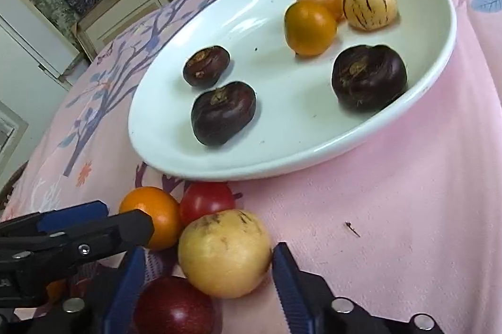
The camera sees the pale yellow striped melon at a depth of 10.9 centimetres.
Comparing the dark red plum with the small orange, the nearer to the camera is the dark red plum.
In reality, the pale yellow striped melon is 4.0 centimetres wide.
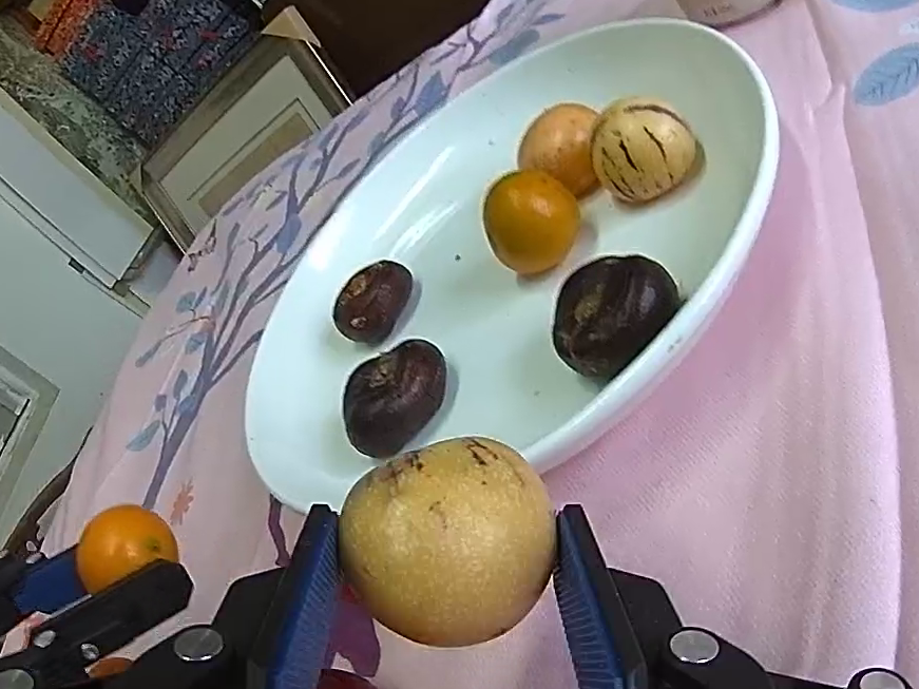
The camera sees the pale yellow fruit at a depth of 10.3 centimetres.
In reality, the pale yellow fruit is 3.8 centimetres wide.
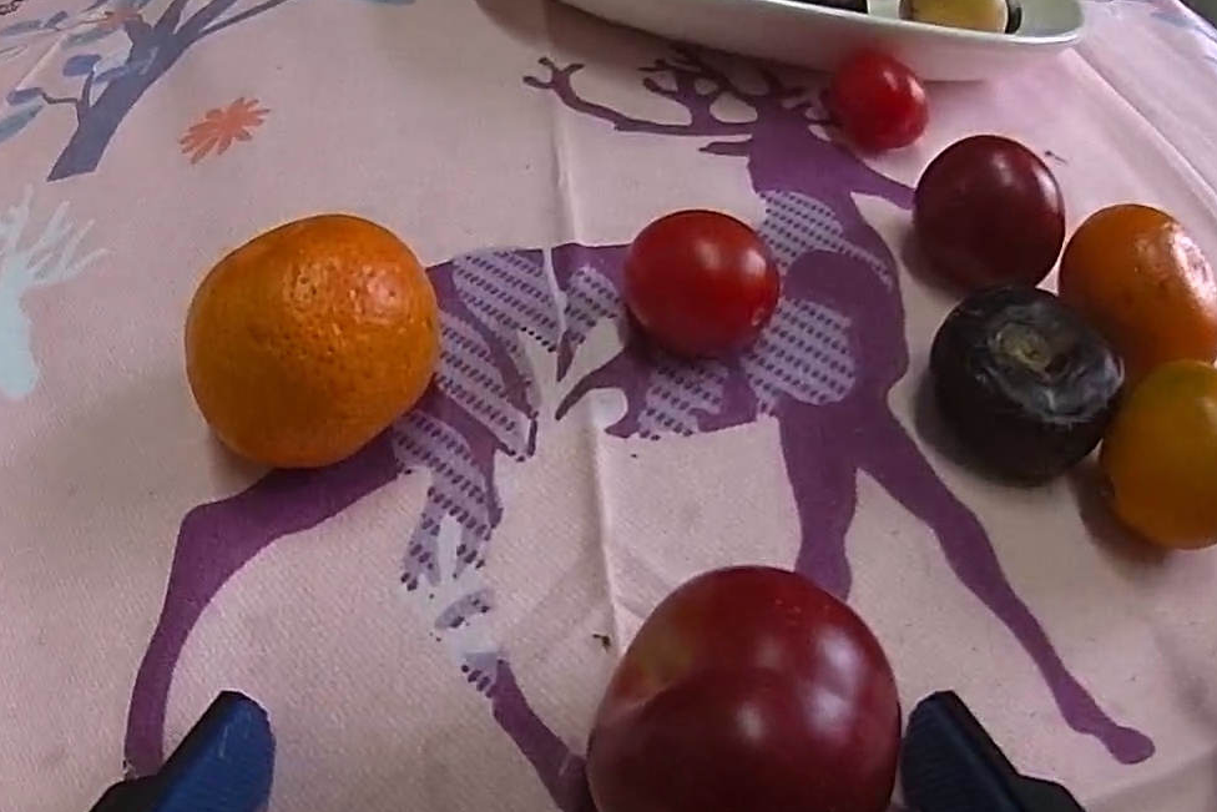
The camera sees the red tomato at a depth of 13.8 centimetres.
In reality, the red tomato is 3.1 centimetres wide.
